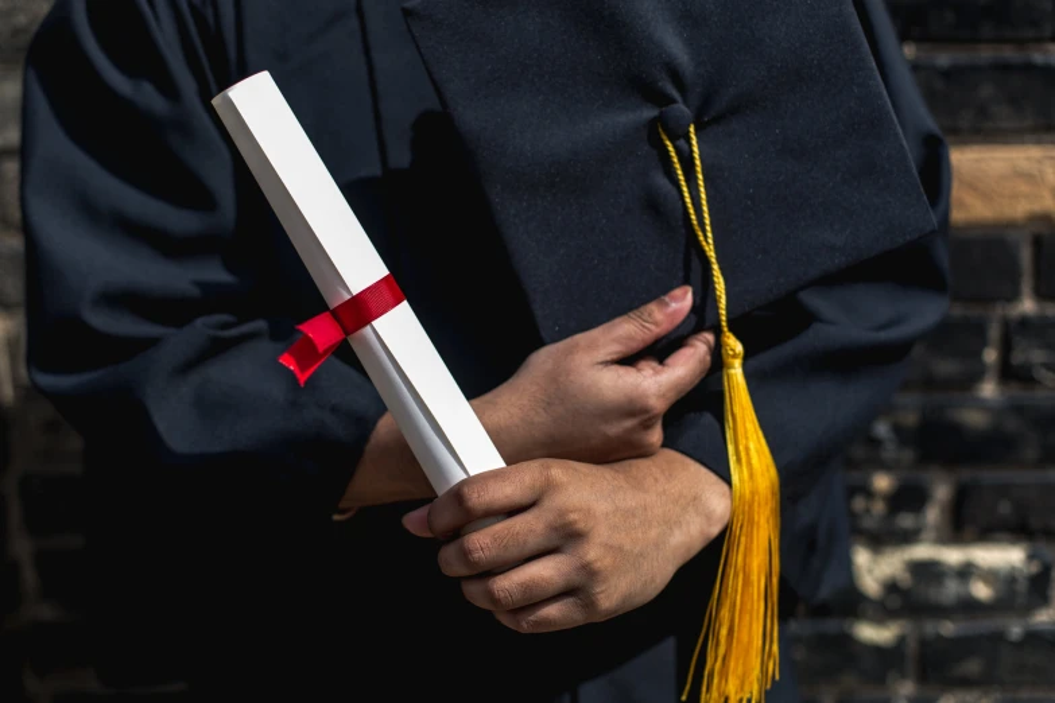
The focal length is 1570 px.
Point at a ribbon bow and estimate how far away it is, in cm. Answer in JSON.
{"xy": [338, 326], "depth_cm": 63.0}
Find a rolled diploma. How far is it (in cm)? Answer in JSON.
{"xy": [346, 278], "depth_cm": 61.7}
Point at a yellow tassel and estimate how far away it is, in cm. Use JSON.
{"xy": [749, 515], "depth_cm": 69.7}
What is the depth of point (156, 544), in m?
0.74
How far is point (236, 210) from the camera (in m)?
0.70
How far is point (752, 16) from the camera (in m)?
0.67
